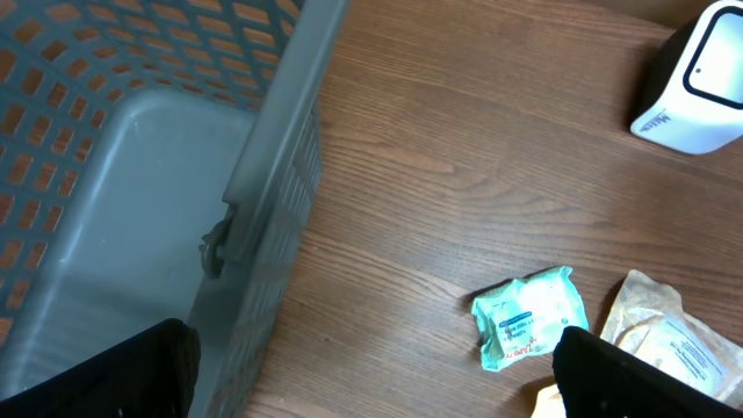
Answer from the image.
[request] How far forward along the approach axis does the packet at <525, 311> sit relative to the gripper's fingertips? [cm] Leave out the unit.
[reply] 21.5
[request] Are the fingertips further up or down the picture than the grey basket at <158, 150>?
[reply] down
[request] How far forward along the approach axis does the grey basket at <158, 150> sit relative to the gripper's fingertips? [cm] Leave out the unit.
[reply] 31.2
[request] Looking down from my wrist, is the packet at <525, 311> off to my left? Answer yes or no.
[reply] no
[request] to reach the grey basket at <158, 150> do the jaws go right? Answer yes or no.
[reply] no
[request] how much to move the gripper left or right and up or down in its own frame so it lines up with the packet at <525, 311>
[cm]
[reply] 14.9 right and 17.8 down
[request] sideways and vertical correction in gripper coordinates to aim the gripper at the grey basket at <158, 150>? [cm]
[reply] 22.7 left and 4.6 down
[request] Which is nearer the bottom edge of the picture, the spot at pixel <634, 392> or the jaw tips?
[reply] the spot at pixel <634, 392>
